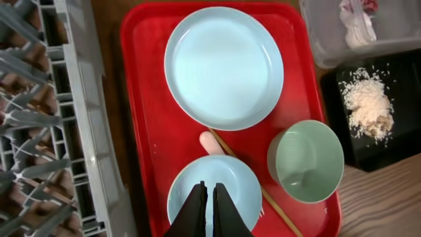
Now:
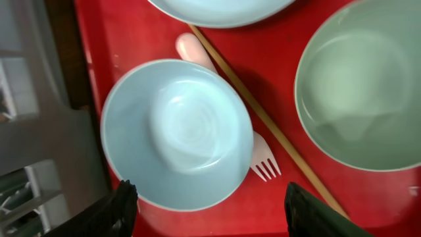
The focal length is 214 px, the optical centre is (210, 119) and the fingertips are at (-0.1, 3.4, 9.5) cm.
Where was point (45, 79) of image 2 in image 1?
[115, 169]
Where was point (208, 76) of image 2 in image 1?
[226, 159]
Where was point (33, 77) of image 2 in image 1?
[113, 170]
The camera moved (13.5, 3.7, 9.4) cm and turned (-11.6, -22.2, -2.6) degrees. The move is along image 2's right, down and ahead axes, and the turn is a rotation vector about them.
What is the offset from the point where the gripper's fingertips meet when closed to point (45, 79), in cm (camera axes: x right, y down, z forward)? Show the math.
In image 1: (115, 169)
Lens distortion: small
With the camera's turn undone = (115, 169) rotated by (11.6, 22.2, 2.6) degrees = (204, 120)
Disparity in x = 204 - 45 = 159 px
Pixels from centre = 204 - 210 = -6 px
Depth = (focal length * move right - pixels from centre * move ahead) / disparity = (214 * 13.5 - (-6) * 9.4) / 159 = (2889 - (-56.4)) / 159 = 2945.4 / 159 = 18.5 cm
Right of the camera ≈ -14.5 cm
Down from the camera ≈ -3.5 cm
Offset = (right, down, depth) - fingertips = (-14.5, -3.5, 18.5) - (-0.1, 3.4, 9.5) = (-14.4, -6.9, 9.0) cm
Between the fingers? no
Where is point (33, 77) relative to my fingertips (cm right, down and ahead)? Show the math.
In image 1: (113, 170)
Lens distortion: small
With the camera's turn undone = (113, 170) rotated by (11.6, 22.2, 2.6) degrees = (202, 121)
Disparity in x = 202 - 33 = 169 px
Pixels from centre = 202 - 210 = -8 px
Depth = (focal length * move right - pixels from centre * move ahead) / disparity = (214 * 13.5 - (-8) * 9.4) / 169 = (2889 - (-75.2)) / 169 = 2964.2 / 169 = 17.5 cm
Right of the camera ≈ -14.7 cm
Down from the camera ≈ -3.5 cm
Offset = (right, down, depth) - fingertips = (-14.7, -3.5, 17.5) - (-0.1, 3.4, 9.5) = (-14.6, -6.9, 8.0) cm
Between the fingers? no
